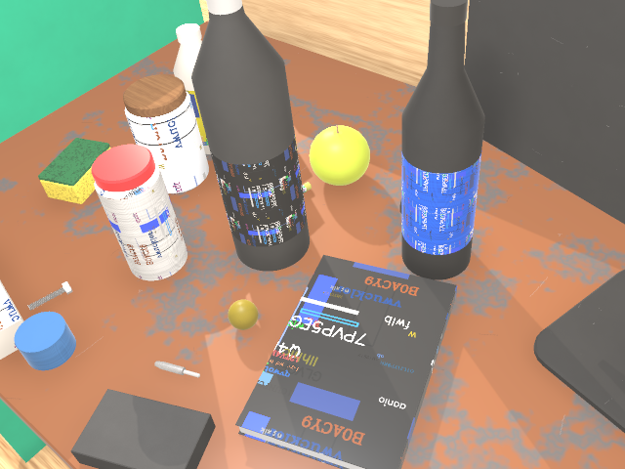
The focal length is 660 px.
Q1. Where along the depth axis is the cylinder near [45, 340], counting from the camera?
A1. 66.3 cm

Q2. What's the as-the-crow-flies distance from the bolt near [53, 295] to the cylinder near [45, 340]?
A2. 8.9 cm

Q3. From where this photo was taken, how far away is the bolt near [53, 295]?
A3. 74.1 cm

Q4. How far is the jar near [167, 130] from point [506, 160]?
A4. 42.7 cm

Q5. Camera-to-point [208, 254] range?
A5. 77.3 cm

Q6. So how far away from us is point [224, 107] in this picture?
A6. 59.2 cm

